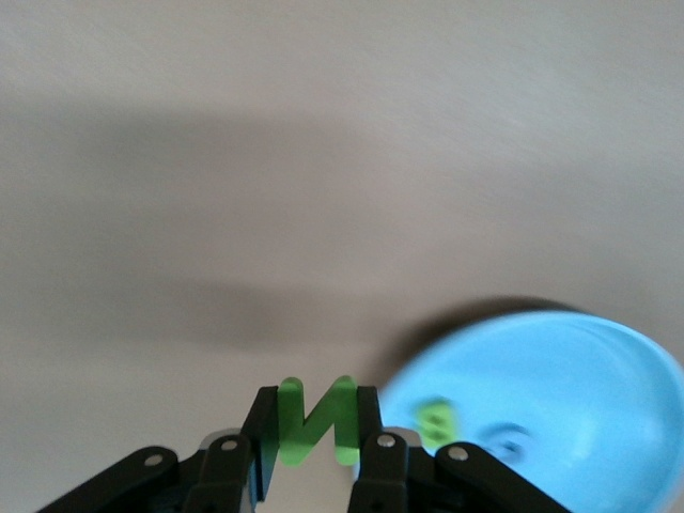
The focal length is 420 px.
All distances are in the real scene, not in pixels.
Between the spot at pixel (602,485) and the spot at pixel (326,456), how far is it?
Answer: approximately 18.6 centimeters
Do you have the blue plate in sight? Write 1 for yes and 0 for no.
Answer: 1
What distance separates the spot at pixel (657,470) from the camera?
Answer: approximately 25.8 centimeters
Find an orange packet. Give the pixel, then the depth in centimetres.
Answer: no orange packet in view
